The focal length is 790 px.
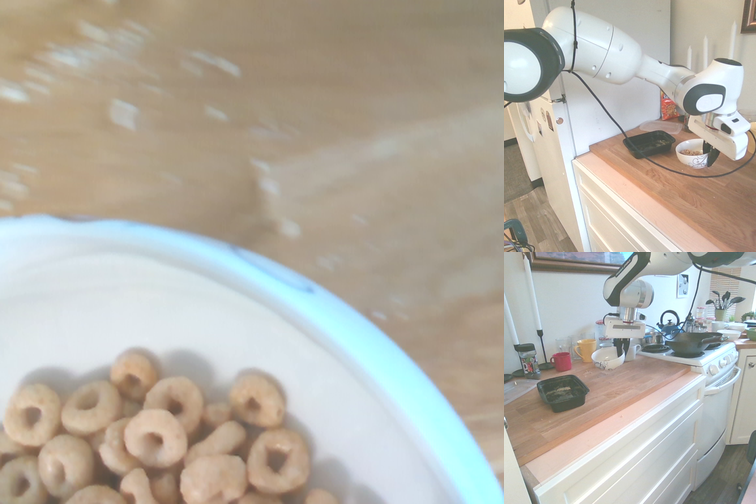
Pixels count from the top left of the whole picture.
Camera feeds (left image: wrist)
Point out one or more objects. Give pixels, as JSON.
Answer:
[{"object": "cereal", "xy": [153, 462]}]

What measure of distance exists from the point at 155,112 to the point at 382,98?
2.73 inches

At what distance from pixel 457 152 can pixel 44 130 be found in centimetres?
12.7

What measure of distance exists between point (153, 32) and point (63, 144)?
0.146ft

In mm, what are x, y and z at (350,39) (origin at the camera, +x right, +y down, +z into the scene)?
(29, -63, 234)

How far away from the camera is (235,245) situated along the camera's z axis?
0.778 feet

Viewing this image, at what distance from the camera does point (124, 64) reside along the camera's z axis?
0.812 feet

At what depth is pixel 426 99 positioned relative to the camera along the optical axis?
22.8 cm

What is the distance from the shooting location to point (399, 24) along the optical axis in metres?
0.23

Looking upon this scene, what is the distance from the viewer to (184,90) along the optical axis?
9.58 inches

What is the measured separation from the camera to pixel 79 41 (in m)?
0.25

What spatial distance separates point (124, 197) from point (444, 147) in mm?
97

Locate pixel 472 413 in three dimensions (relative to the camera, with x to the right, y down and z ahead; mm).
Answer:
(62, 45, 220)

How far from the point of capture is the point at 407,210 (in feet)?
0.75

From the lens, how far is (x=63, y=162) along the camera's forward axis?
0.819ft
